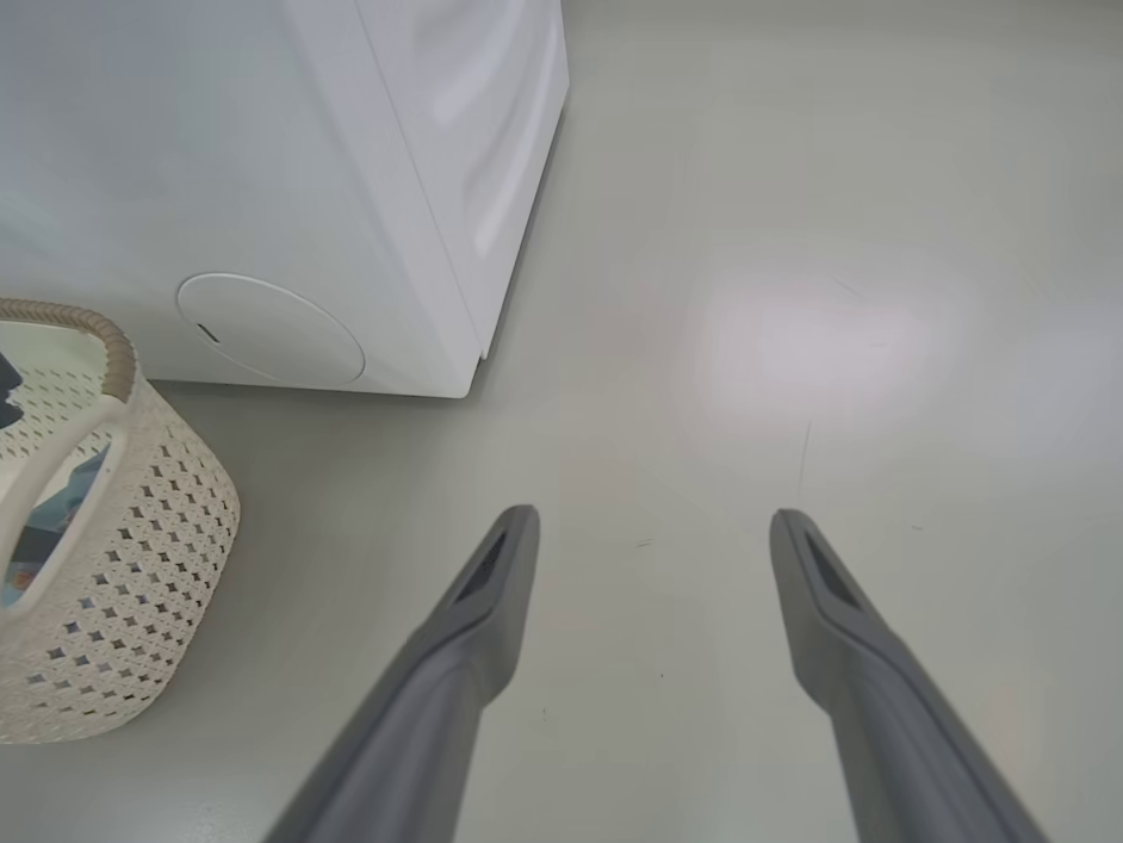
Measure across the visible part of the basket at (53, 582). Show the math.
True size ≈ 20.9 cm
Edges: (36, 742), (82, 310)
Size in the image = √((82 - 36)² + (742 - 310)²) = 434 px
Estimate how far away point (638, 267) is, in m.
0.479
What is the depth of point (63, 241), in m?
0.291
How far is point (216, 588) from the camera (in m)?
0.351
